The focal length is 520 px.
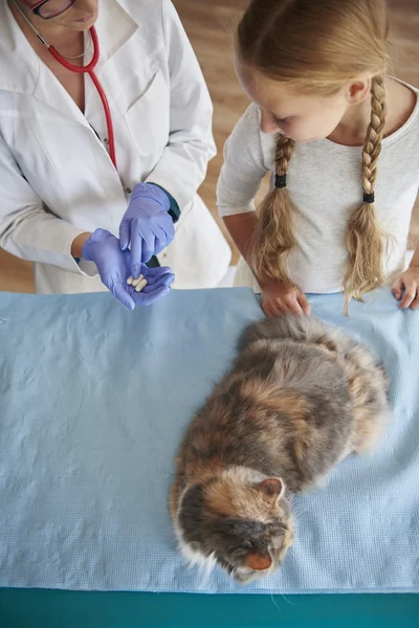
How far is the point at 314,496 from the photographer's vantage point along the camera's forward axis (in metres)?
0.95

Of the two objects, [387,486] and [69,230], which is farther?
[69,230]

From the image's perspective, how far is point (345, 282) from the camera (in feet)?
3.82

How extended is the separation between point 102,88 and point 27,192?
0.32 m

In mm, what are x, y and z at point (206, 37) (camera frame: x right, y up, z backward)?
(-14, 1455, -2730)

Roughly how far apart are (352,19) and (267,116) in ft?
0.63

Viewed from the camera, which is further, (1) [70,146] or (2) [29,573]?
(1) [70,146]

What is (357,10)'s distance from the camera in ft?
2.64

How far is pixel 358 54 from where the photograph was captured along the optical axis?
2.66 feet

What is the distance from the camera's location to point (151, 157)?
1343 mm

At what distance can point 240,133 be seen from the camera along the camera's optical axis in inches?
42.5

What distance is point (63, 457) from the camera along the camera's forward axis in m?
1.03

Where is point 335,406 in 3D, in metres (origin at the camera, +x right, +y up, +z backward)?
(0.25, -0.18, -1.03)

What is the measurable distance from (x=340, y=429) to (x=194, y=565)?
368mm

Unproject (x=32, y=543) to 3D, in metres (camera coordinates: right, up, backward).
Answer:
(-0.32, -0.42, -0.95)

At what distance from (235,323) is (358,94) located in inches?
21.2

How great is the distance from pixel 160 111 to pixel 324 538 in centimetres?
103

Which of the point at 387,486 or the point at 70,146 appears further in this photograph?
the point at 70,146

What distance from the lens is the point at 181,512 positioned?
3.13 feet

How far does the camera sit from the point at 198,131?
1.41 metres

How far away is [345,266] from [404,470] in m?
0.47
